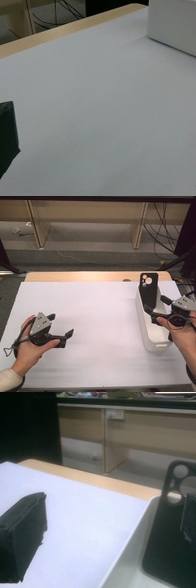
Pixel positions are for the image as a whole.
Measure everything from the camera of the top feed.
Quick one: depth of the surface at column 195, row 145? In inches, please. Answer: 9.2 inches
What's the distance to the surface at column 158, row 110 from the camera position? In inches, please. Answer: 10.8 inches
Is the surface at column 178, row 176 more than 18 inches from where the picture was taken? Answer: No
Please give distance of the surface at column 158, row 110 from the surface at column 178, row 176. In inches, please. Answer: 3.7 inches
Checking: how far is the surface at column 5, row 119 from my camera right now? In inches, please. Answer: 3.2 inches
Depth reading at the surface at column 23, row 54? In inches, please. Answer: 15.2 inches
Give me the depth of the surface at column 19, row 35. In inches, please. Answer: 74.0 inches
